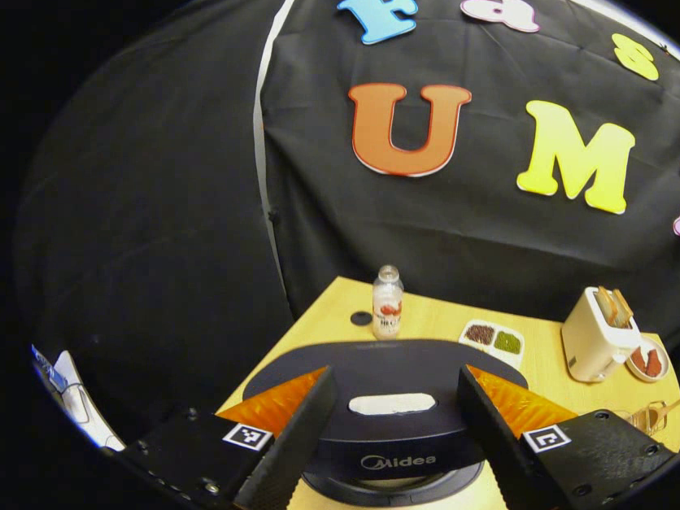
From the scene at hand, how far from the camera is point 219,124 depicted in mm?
557

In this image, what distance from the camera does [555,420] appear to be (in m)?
0.055

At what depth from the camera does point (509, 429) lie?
0.199ft

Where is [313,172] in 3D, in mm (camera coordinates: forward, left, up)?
(684, 83, 256)

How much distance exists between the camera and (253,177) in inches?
27.87

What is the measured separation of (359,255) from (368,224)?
10.6 centimetres

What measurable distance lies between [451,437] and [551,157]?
2.188ft

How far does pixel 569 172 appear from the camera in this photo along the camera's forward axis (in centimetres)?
41.0

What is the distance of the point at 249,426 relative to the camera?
0.075m

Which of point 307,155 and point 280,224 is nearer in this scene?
point 307,155

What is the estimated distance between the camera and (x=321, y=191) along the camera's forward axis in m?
0.699

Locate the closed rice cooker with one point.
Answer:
(386, 377)

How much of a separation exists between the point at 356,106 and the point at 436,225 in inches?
16.48

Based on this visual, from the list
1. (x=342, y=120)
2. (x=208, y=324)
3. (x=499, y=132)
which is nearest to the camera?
(x=499, y=132)

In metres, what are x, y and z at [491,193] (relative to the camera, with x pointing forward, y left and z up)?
(0.531, -0.355, 0.177)

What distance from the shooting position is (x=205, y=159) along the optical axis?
0.571m

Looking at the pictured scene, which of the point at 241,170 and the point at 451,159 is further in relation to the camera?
the point at 241,170

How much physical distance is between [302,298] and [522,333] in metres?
0.725
